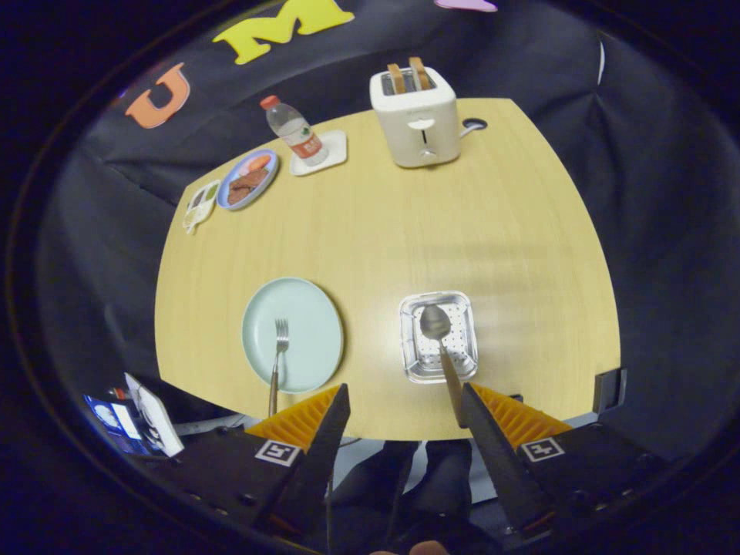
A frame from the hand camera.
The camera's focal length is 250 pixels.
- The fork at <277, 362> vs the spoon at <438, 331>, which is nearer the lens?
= spoon
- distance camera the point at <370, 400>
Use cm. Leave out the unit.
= 32.0
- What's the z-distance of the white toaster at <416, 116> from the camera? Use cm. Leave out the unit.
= 26.9
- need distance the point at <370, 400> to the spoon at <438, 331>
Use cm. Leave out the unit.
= 15.8
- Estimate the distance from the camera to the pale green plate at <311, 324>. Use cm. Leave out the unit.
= 37.8
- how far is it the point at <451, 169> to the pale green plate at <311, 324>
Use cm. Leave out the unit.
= 38.4
